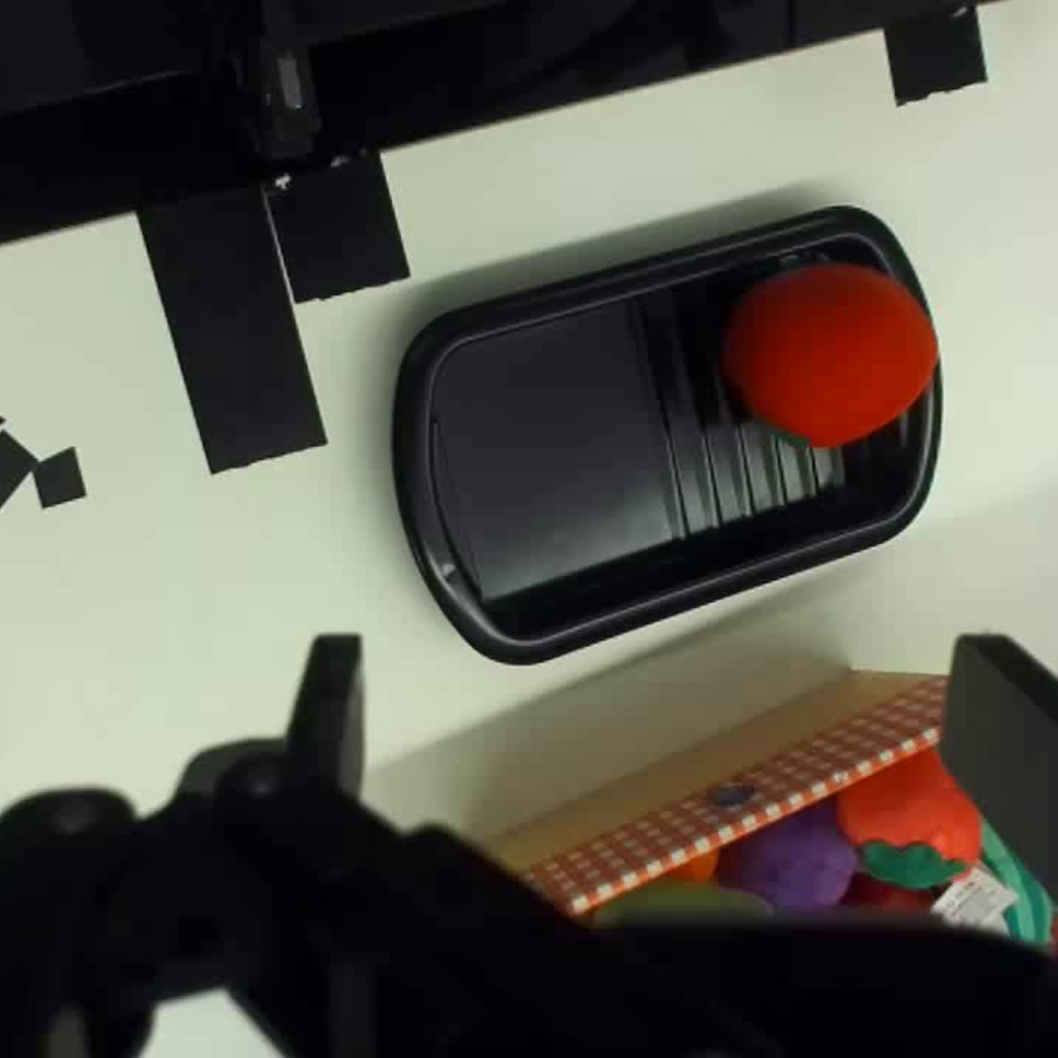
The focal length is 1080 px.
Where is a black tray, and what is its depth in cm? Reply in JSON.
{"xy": [609, 504], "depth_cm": 49.4}
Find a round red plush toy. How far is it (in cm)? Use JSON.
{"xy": [830, 347], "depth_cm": 43.2}
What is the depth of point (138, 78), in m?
0.405
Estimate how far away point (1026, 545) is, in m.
0.563
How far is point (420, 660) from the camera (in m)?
0.491
